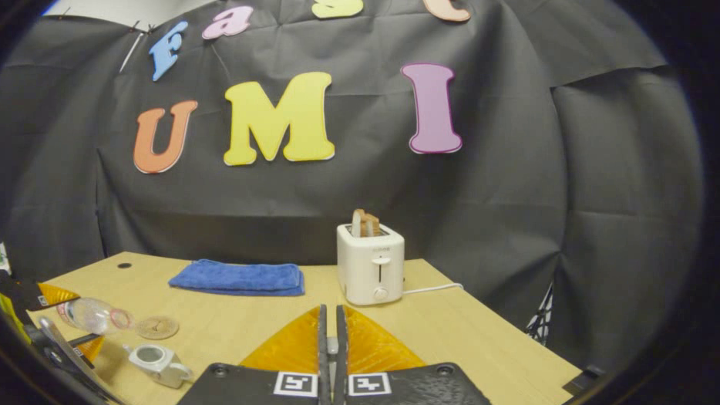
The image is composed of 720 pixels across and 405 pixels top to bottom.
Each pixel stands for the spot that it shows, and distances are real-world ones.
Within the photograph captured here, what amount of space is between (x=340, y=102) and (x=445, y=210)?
0.462m

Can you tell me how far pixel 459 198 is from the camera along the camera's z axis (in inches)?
25.86

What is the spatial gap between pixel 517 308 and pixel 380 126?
74.7cm

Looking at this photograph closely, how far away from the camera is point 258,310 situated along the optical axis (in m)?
0.452

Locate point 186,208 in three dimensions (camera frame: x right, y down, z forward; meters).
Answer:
(-0.573, 0.027, 0.677)

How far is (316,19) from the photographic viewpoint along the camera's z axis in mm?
679

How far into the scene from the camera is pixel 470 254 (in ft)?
2.160

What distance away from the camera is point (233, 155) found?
2.265 ft

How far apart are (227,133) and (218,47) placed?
0.472 metres

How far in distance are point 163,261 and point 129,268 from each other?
5.51 inches

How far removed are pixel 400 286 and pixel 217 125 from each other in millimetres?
771

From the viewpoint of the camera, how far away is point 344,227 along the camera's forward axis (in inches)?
24.92

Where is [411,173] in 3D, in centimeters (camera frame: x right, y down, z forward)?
(14.1, -9.0, 66.4)

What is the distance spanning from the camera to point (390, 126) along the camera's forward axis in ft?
2.126

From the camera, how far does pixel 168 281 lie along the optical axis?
48.6 cm

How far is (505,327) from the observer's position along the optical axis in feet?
1.080

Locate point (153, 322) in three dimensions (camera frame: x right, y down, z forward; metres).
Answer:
(-0.395, 0.278, 0.303)

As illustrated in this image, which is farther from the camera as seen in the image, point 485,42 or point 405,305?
point 485,42

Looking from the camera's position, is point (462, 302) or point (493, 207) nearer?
point (462, 302)

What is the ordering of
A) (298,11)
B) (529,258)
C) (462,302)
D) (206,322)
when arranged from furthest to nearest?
(298,11) → (529,258) → (462,302) → (206,322)

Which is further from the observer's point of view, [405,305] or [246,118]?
[246,118]

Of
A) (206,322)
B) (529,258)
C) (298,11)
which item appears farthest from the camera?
(298,11)

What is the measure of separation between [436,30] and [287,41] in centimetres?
52.7
